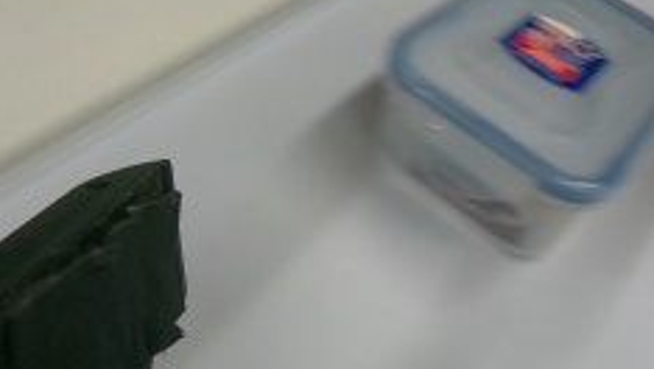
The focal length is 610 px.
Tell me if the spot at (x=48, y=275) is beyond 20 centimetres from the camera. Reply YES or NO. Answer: NO
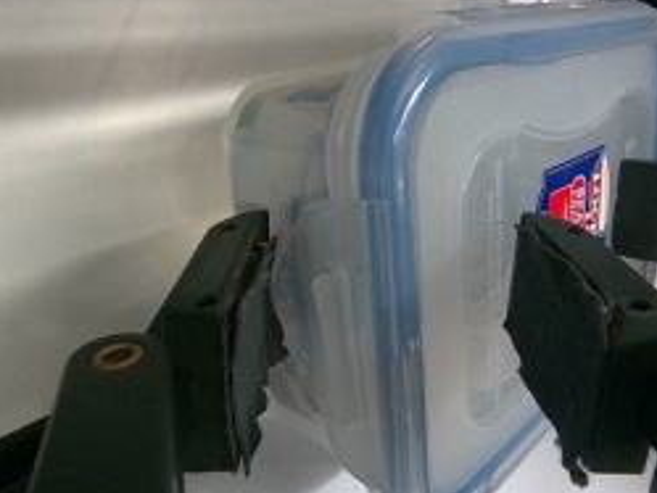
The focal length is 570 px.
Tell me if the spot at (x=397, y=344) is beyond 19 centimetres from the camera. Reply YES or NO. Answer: NO
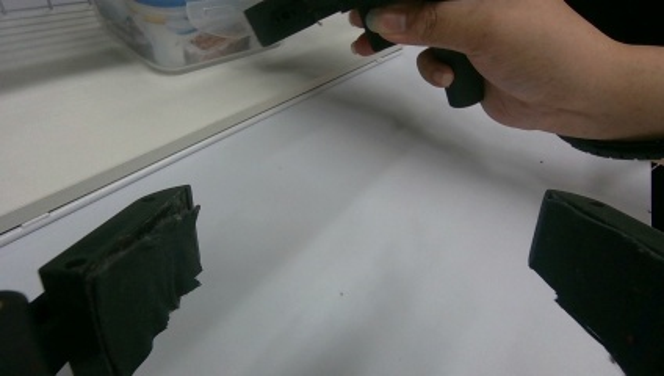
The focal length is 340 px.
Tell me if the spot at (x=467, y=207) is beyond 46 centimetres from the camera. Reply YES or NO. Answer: NO
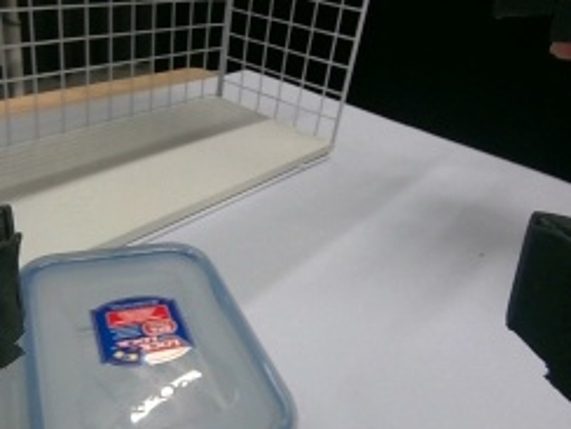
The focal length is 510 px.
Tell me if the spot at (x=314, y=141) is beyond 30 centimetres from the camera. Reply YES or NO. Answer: YES
